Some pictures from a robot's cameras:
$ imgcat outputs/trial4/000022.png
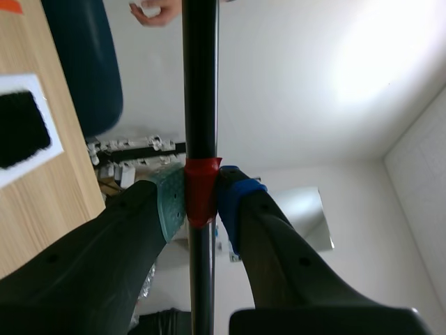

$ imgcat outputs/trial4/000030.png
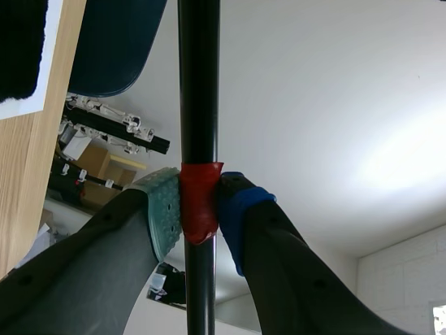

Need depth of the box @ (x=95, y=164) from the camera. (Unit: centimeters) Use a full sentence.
The picture puts the box @ (x=95, y=164) at a depth of 224.6 cm.

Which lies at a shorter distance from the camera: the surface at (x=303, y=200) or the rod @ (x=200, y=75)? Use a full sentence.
In this photo, of the surface at (x=303, y=200) and the rod @ (x=200, y=75), the one closer to the camera is the rod @ (x=200, y=75).

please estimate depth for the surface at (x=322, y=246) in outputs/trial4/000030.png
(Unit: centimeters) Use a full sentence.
The z-distance from the camera to the surface at (x=322, y=246) in outputs/trial4/000030.png is 283.3 cm.

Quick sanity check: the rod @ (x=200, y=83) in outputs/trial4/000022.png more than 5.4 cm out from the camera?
yes

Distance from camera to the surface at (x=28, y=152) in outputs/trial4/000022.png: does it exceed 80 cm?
no

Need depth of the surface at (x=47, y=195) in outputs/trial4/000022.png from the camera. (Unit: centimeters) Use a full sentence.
The surface at (x=47, y=195) in outputs/trial4/000022.png appears at a camera distance of 46.9 cm.

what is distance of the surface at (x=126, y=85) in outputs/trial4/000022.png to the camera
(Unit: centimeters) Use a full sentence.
The depth of the surface at (x=126, y=85) in outputs/trial4/000022.png is 162.3 cm.

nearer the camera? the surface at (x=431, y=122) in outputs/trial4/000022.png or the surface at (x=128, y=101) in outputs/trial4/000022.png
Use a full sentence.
Of the surface at (x=431, y=122) in outputs/trial4/000022.png and the surface at (x=128, y=101) in outputs/trial4/000022.png, the camera is closer to the surface at (x=128, y=101) in outputs/trial4/000022.png.

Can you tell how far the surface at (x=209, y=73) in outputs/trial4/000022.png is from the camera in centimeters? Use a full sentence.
The surface at (x=209, y=73) in outputs/trial4/000022.png has a depth from the camera of 10.3 cm.

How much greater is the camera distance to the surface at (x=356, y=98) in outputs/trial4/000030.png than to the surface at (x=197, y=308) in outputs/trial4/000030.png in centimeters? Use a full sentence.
How much farther the surface at (x=356, y=98) in outputs/trial4/000030.png is than the surface at (x=197, y=308) in outputs/trial4/000030.png from the camera: 130.4 cm.

